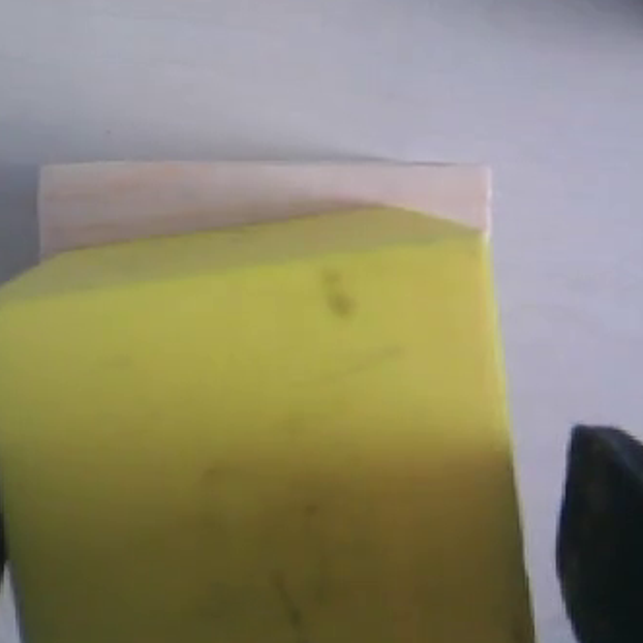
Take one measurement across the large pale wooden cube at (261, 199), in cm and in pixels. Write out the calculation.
Actual size: about 8.0 cm
Opposite edges: (37, 212), (491, 186)
Apparent size = sqrt((491 - 37)^2 + (212 - 186)^2) = 455 px
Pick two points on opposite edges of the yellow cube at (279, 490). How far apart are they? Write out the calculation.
Actual size: about 5.8 cm
Opposite edges: (7, 527), (510, 459)
Apparent size = sqrt((510 - 7)^2 + (527 - 459)^2) = 508 px
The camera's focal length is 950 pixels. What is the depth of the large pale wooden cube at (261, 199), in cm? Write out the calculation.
Distance from the camera = focal length * actual size / apparent size = 950 * 8.0 / 455 = 16.7 cm
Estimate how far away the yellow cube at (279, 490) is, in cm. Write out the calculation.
Distance from the camera = focal length * actual size / apparent size = 950 * 5.8 / 508 = 10.8 cm
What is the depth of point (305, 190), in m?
0.168
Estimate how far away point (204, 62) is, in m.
0.240
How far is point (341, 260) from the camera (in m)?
0.109
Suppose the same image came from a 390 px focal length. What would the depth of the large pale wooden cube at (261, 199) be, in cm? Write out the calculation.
Distance from the camera = focal length * actual size / apparent size = 390 * 8.0 / 455 = 6.9 cm
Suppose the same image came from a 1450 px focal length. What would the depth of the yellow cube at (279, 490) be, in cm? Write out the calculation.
Distance from the camera = focal length * actual size / apparent size = 1450 * 5.8 / 508 = 16.6 cm
